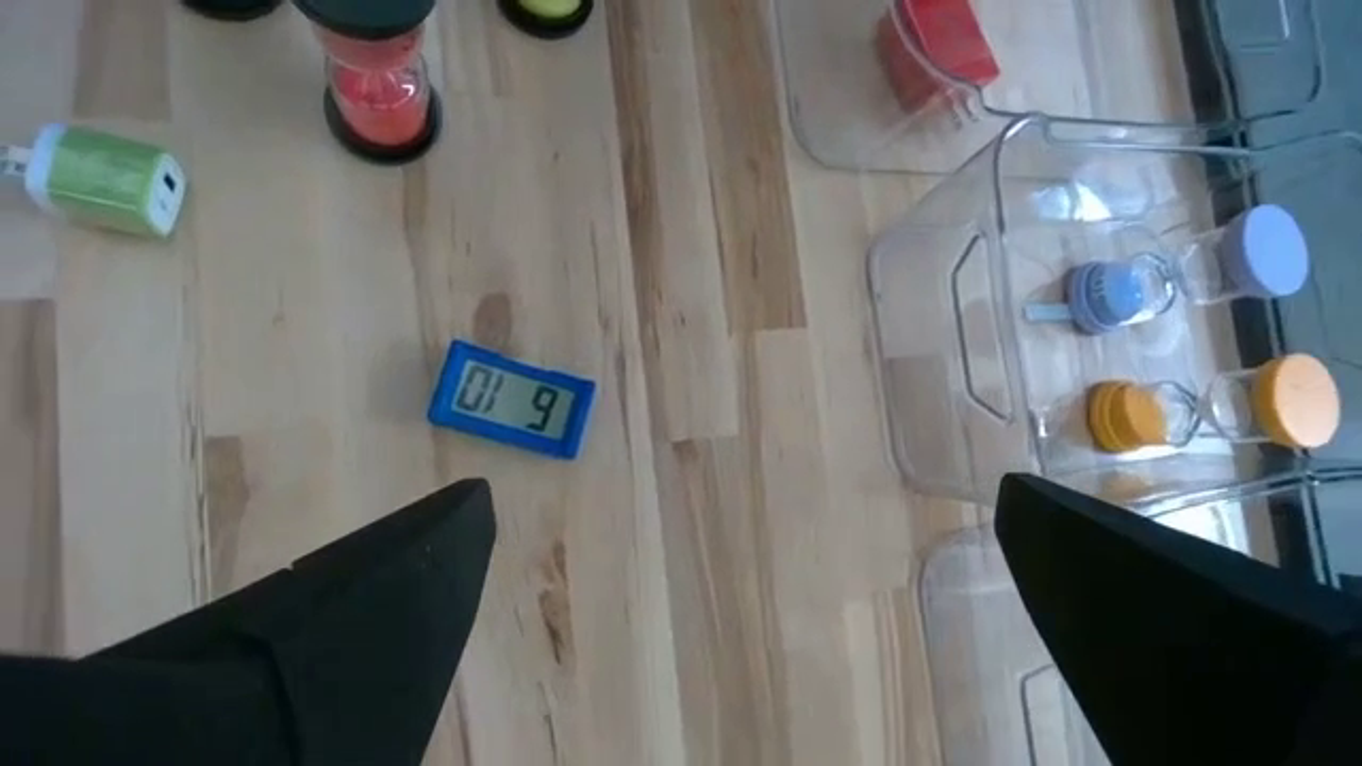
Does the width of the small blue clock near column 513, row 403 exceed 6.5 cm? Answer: no
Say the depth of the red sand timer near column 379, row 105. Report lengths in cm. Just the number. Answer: 26.8
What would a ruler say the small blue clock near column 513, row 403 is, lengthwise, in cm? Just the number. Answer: 6.1
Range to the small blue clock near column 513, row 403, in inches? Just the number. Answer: 11.4
